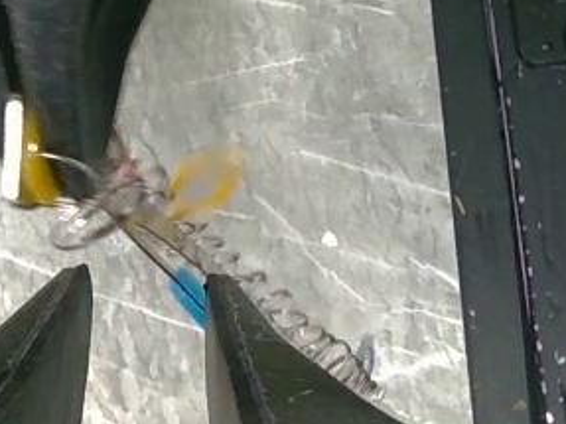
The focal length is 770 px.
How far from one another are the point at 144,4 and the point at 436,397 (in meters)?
0.37

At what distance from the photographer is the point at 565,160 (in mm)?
463

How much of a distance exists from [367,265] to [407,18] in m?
0.15

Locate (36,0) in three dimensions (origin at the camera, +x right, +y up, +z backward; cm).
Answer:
(-3.5, 3.0, -10.5)

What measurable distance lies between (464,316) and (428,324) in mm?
21

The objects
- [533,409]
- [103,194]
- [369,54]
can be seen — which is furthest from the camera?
[369,54]

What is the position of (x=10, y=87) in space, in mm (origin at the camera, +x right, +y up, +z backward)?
(-45, 21, -123)

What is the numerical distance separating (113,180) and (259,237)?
34.0 centimetres

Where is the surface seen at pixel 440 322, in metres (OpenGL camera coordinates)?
(0.090, -0.064, -0.466)

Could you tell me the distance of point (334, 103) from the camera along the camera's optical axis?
0.49m

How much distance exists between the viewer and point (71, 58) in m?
0.12

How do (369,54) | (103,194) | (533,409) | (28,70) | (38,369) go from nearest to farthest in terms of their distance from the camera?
1. (38,369)
2. (28,70)
3. (103,194)
4. (533,409)
5. (369,54)

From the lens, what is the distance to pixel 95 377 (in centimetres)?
49.7

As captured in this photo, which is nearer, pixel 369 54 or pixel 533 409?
pixel 533 409

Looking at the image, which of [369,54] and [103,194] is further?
[369,54]

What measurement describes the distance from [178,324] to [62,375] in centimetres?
38.9

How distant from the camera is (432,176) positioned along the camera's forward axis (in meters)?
0.48

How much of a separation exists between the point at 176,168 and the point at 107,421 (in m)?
0.17

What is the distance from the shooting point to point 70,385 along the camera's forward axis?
11.7 cm

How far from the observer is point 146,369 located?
19.39 inches

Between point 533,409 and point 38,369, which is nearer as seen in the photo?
point 38,369

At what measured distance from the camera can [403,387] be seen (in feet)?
1.53

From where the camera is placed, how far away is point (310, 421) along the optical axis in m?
0.08
